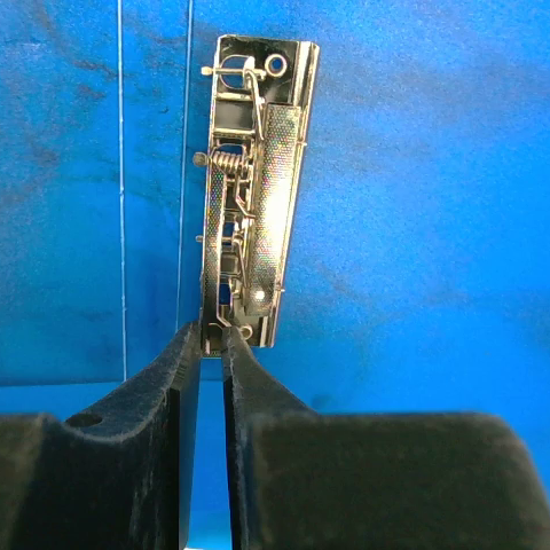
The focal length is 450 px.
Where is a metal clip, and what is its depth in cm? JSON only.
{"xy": [262, 77], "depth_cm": 12.4}
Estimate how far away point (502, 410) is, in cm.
20.0
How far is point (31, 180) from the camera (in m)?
0.133
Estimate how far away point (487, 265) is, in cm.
16.5
